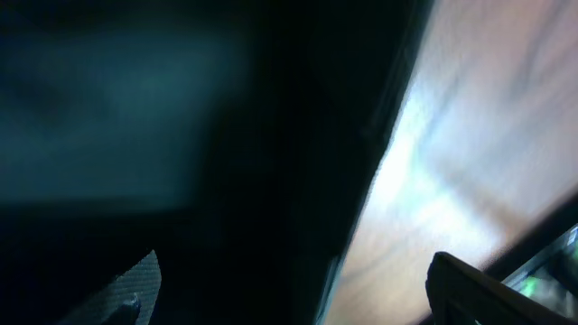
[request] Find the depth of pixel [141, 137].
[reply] About 13.3 centimeters.
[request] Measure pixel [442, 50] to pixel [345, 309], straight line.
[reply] About 22.9 centimeters.
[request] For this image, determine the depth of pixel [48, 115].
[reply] About 11.9 centimeters.
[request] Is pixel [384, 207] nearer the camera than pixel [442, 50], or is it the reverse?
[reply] Pixel [442, 50].
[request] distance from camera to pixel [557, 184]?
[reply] About 23.6 centimeters.
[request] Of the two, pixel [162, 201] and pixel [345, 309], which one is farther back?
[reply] Pixel [345, 309].
